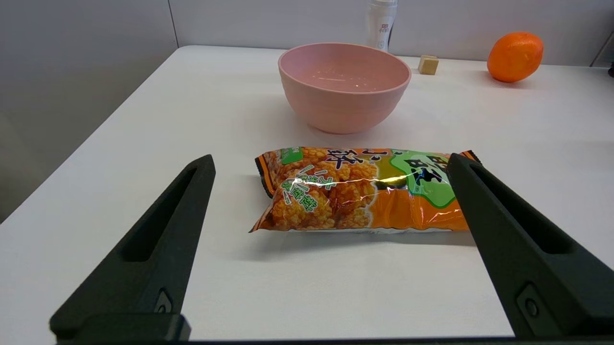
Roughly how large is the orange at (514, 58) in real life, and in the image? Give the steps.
Physical size ≈ 7.8 cm
Edges: (510, 82), (520, 32)
Size in pixels = √((520 - 510)² + (82 - 32)²) = 51 px
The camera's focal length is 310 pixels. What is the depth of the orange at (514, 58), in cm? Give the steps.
Depth = focal length · physical size / size in pixels = 310 · 7.8 / 51 = 47.4 cm
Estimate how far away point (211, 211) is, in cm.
26.8
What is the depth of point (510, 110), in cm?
44.4
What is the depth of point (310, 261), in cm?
23.4
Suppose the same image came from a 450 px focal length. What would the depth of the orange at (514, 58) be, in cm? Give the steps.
Depth = focal length · physical size / size in pixels = 450 · 7.8 / 51 = 68.8 cm
